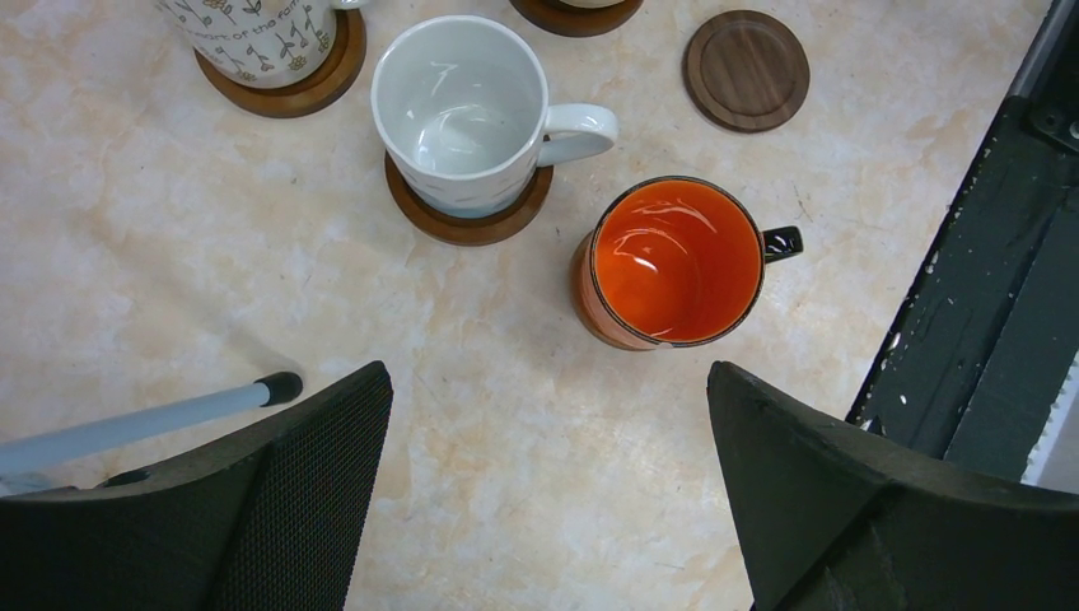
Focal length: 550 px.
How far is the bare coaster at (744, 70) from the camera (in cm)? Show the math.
Real size ≈ 9.1 cm
Edges: (683, 71), (809, 71)
Size in the image = 809 − 683 = 126 px
Depth = focal length × real size / size in the image = 550 × 9.1 / 126 = 39.7 cm
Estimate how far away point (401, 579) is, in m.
0.338
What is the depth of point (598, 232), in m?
0.273
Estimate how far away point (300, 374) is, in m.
0.347
